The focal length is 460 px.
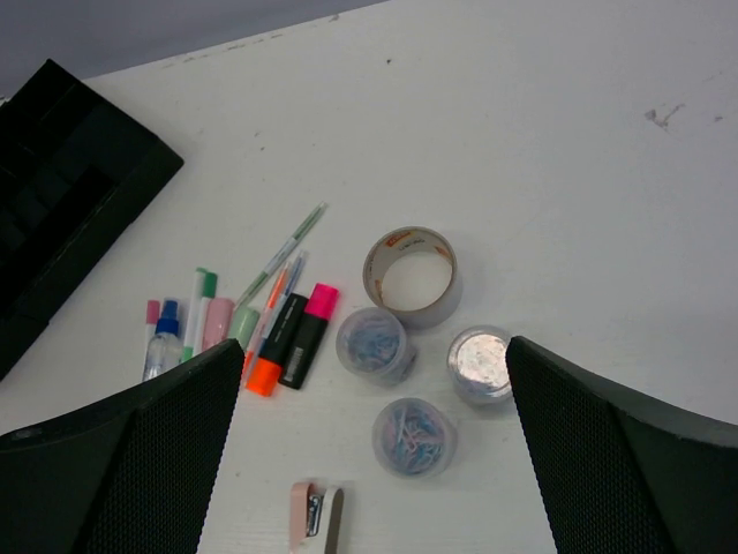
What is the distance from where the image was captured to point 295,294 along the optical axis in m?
0.46

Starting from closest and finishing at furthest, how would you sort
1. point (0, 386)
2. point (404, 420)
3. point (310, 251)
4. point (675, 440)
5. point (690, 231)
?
point (675, 440) < point (404, 420) < point (690, 231) < point (310, 251) < point (0, 386)

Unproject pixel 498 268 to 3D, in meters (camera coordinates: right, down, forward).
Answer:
(0.113, -0.015, 0.425)

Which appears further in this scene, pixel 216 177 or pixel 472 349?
pixel 216 177

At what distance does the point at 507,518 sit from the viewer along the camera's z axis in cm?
35.2

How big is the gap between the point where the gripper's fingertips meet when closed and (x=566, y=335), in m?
0.29

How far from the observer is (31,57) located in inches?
28.56

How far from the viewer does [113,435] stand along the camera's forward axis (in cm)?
7.7

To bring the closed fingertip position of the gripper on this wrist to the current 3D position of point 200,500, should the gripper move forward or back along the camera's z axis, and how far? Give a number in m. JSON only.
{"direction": "back", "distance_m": 0.036}

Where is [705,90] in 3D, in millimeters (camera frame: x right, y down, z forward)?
(314, -186, 430)

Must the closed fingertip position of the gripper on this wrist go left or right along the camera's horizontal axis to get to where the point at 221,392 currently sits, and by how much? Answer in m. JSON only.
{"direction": "left", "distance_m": 0.043}

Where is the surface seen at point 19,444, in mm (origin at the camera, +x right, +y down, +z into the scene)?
(-51, 23, 63)

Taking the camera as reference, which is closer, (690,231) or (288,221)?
(690,231)

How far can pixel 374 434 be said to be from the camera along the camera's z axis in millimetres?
352

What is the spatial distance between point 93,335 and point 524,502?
1.637 ft

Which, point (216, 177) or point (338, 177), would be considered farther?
point (216, 177)

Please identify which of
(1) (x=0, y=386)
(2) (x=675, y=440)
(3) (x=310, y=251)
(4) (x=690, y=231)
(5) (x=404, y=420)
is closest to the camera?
(2) (x=675, y=440)

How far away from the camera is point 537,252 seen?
1.377 ft

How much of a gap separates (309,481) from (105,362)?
0.29 meters

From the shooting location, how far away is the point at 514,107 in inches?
18.98

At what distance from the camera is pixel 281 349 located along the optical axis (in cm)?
44.2

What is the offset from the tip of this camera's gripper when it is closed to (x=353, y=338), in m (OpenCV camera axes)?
(-0.020, 0.029, 0.243)

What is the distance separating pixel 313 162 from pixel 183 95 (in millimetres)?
263

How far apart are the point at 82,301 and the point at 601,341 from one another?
58.2 centimetres

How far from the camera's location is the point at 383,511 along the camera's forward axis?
0.38m

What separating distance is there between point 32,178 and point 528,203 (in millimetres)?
693

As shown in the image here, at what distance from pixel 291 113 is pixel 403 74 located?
0.15 metres
